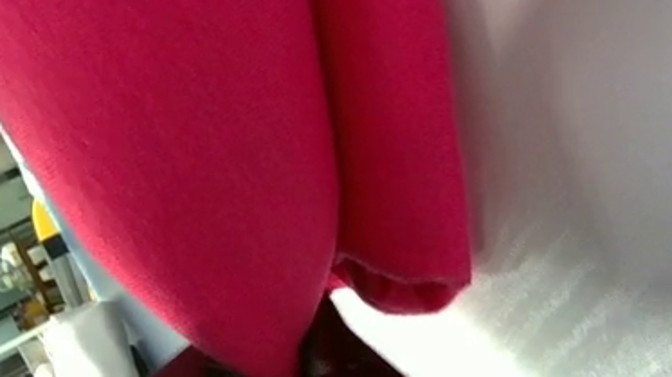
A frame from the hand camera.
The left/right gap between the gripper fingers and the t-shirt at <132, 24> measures 2 cm to the left.
